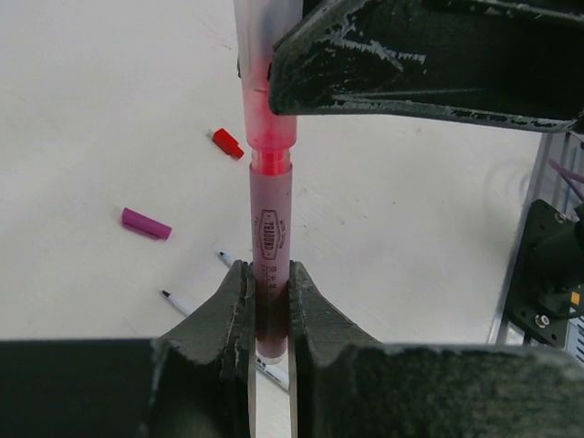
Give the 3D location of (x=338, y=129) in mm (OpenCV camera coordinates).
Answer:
(55, -105, 467)

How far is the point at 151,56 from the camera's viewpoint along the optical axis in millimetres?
418

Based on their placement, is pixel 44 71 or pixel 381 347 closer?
pixel 381 347

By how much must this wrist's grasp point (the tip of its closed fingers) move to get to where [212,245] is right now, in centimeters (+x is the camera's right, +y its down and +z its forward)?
(-6.3, 0.4, 19.2)

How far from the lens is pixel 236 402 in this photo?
2.74 inches

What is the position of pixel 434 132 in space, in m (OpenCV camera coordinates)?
(0.188, -0.114, 0.529)

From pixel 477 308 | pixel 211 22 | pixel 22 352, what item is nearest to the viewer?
pixel 22 352

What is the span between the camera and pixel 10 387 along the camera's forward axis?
0.031 metres

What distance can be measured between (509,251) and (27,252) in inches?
19.31

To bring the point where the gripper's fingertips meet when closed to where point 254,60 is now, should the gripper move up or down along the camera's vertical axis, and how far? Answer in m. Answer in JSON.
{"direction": "up", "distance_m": 0.053}

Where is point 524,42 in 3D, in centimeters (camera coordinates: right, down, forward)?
(5.5, -4.2, 9.5)

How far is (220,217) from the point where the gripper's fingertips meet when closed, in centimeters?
21.7

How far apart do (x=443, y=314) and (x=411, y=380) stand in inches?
15.61

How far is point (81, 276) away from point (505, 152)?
21.67 inches

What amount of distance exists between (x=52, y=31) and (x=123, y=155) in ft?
0.537

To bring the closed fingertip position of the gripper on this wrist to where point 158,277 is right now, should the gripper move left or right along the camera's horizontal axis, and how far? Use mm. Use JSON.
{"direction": "left", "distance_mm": 100}

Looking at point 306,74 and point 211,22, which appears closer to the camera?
point 306,74

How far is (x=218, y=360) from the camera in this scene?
0.194ft

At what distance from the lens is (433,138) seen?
1.713 feet

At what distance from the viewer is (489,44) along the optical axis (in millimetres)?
93

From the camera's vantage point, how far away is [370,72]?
87mm

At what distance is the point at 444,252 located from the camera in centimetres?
43.4

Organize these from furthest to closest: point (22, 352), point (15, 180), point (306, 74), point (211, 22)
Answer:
point (211, 22), point (15, 180), point (306, 74), point (22, 352)

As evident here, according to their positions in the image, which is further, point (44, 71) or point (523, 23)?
point (44, 71)

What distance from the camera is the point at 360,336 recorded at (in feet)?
0.267

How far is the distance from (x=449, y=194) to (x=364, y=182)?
0.116 metres

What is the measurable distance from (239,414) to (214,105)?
1.262 feet
